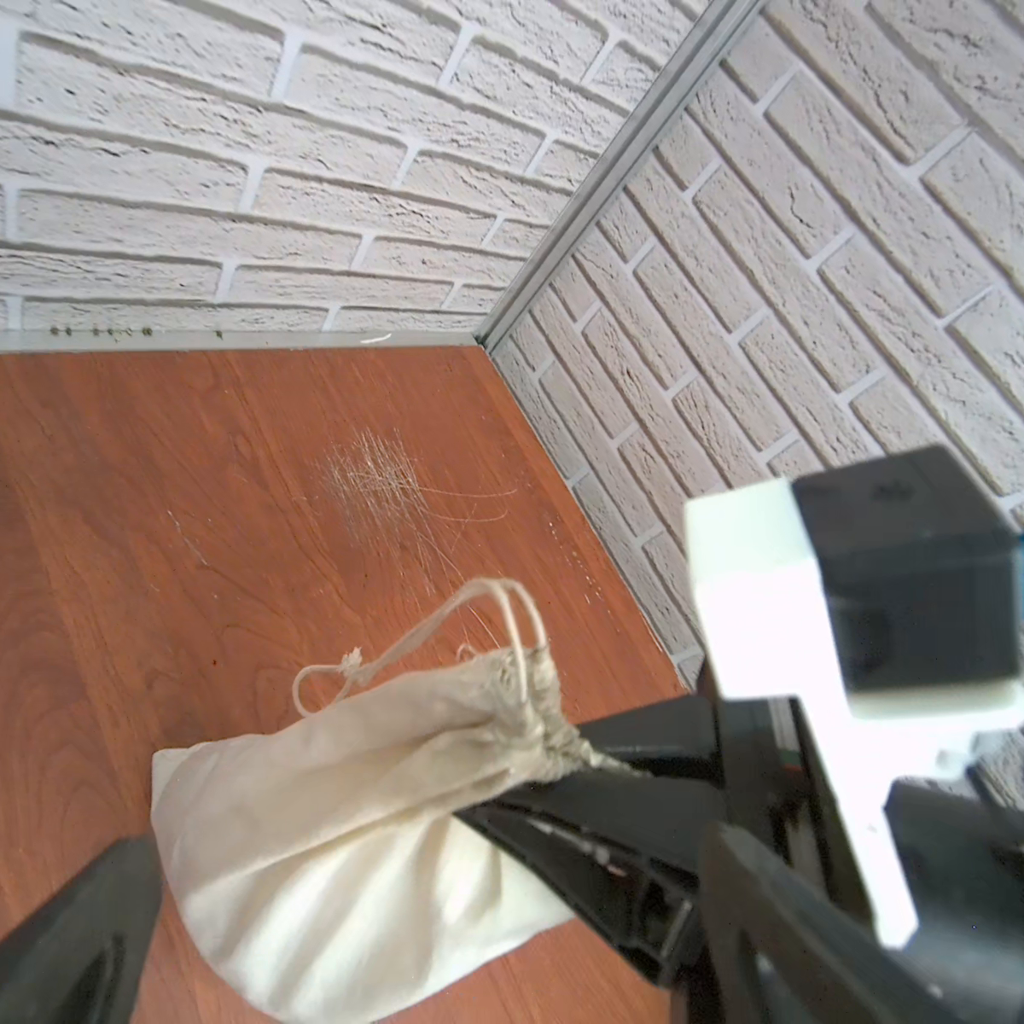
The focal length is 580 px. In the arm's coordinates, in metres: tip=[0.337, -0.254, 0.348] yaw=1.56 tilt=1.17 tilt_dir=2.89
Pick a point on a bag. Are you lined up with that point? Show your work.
Bag: pixel (346, 898)
Spot straight below the gripper: (148, 947)
Error right in the picture ≈ 0.031 m
Error up in the picture ≈ 0.005 m
Picture right, in the arm's axes = (cos(yaw), sin(yaw)) = (cos(1.56), sin(1.56)) = (0.011, 1.000)
Picture up, in the arm's axes = (-sin(yaw), cos(yaw)) = (-1.000, 0.011)
Move = error right × picture right + error up × picture up = 0.031 × (0.011, 1.000) + 0.005 × (-1.000, 0.011) = (-0.005, 0.031) m
Target = tip + move = (0.337, -0.254) + (-0.005, 0.031) = (0.332, -0.223) m
Distance to move = √((-0.005)² + 0.031²) = 0.031 m
Lined up (within 0.02 m)? 0.031 ≥ 0.02, so no
